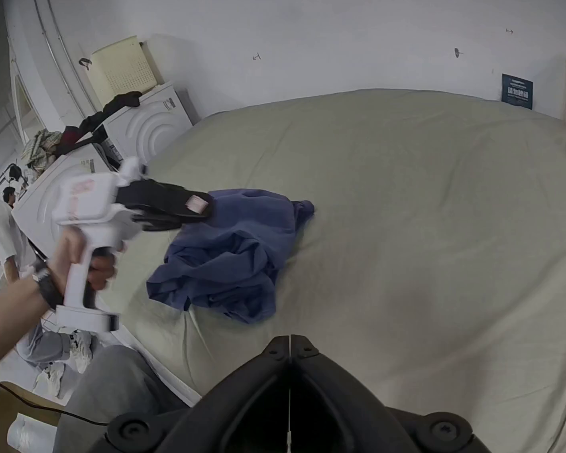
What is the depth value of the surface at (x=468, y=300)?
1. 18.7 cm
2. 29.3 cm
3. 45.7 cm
1.
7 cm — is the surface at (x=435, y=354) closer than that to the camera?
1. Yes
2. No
2.
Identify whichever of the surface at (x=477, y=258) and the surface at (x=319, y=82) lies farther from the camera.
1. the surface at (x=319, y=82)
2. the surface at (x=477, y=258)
1.
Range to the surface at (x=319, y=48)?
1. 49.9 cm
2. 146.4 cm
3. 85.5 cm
3.
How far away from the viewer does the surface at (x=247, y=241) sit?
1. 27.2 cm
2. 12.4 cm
1.
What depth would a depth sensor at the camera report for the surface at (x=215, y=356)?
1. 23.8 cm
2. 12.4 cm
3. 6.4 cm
1.
